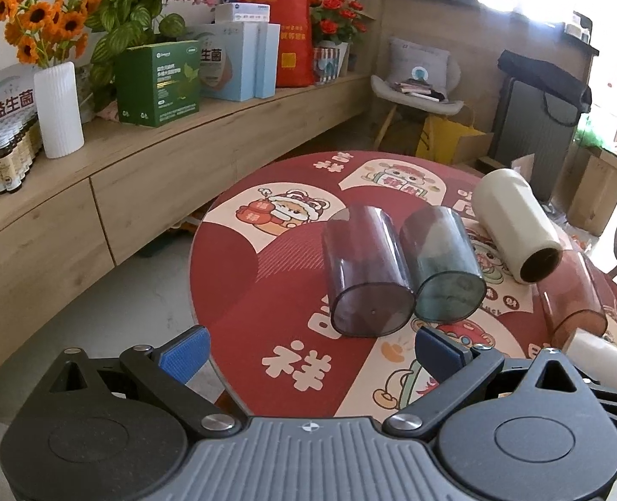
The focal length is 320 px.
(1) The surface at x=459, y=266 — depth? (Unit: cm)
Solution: 22.7 cm.
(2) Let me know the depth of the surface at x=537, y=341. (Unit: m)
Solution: 0.244 m.
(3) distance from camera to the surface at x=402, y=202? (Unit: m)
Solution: 0.430 m.
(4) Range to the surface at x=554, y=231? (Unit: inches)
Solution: 11.0 in.
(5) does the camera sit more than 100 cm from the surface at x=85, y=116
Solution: Nope.
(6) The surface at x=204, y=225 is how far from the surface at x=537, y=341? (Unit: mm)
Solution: 374 mm.
